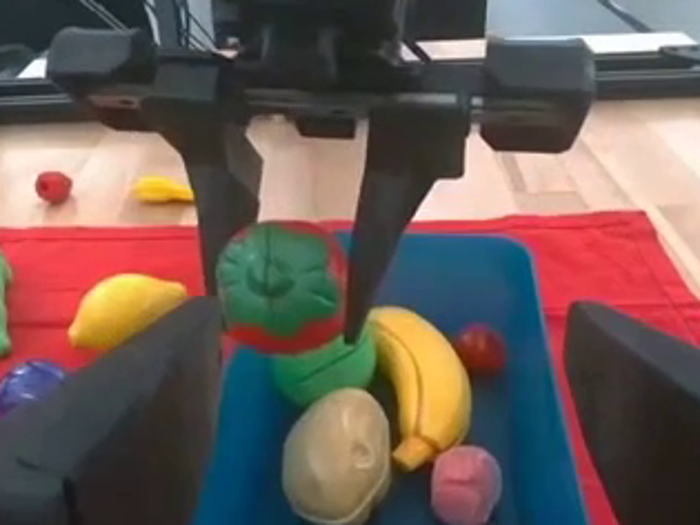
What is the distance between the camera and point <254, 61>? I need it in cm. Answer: Looks like 24.4 cm.
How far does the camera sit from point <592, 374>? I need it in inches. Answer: Depth: 3.9 in.
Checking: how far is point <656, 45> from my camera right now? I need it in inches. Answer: The camera is 28.8 in from point <656, 45>.
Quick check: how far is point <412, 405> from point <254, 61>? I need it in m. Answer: It comes to 0.164 m.
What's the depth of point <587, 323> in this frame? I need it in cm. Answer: 10.1 cm.
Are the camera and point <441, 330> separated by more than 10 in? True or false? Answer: True.
